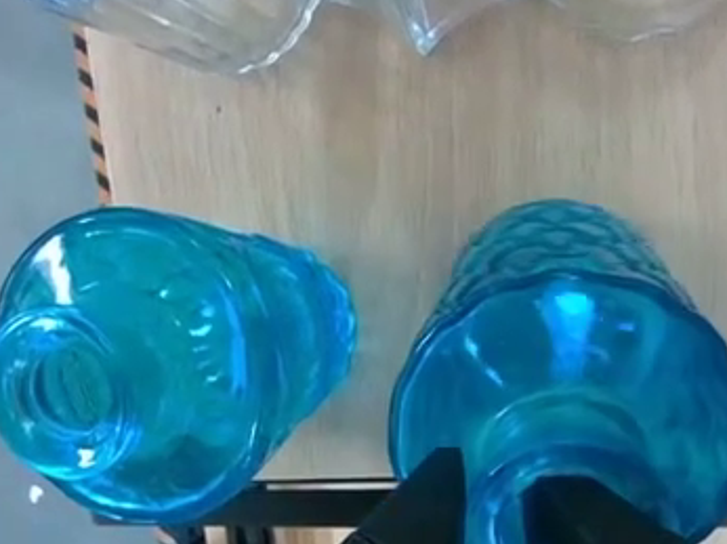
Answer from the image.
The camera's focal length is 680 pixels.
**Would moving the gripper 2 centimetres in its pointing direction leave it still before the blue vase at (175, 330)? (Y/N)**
Y

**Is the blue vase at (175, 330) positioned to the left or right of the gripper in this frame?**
left

